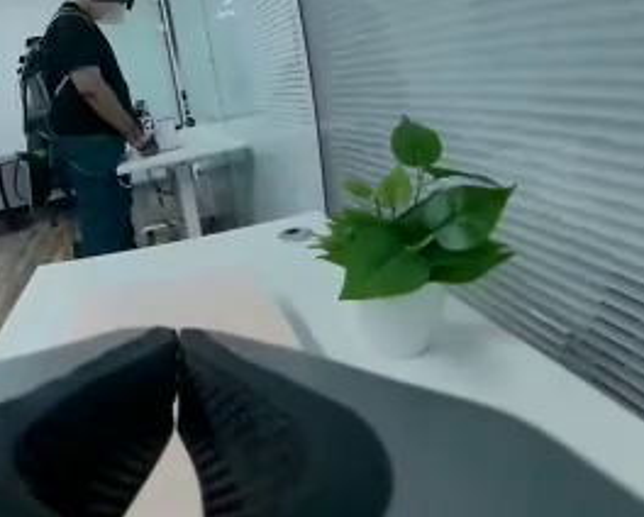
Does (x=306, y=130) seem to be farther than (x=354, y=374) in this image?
Yes

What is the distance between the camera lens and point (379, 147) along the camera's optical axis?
777 millimetres

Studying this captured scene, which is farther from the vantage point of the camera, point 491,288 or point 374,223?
point 491,288

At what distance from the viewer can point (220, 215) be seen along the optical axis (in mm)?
2636

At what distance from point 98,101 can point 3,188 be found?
8.202ft

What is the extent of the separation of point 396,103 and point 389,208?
0.38 meters

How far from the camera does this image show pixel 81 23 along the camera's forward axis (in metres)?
1.11

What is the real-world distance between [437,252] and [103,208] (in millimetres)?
1585

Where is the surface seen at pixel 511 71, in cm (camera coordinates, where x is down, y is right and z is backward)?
(-22.5, 26.8, -46.5)

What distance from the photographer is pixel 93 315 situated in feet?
1.53

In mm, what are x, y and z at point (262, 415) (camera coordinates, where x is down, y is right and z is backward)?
(38, -12, -91)

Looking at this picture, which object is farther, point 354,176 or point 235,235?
point 354,176

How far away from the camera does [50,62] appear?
1.10 m

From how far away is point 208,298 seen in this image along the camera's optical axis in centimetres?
52.0

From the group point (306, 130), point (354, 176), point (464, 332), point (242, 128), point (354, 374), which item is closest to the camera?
point (354, 374)

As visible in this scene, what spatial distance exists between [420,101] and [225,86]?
4.344 ft

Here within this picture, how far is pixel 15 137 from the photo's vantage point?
2787 millimetres

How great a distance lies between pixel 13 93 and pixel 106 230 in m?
2.78

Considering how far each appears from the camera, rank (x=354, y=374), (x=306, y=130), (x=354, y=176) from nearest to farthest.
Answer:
(x=354, y=374) < (x=354, y=176) < (x=306, y=130)

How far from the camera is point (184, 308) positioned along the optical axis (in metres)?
0.49

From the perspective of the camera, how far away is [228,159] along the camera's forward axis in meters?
1.99

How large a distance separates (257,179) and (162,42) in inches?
107.05

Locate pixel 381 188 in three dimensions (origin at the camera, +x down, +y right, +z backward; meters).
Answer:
(-0.071, 0.065, -0.407)
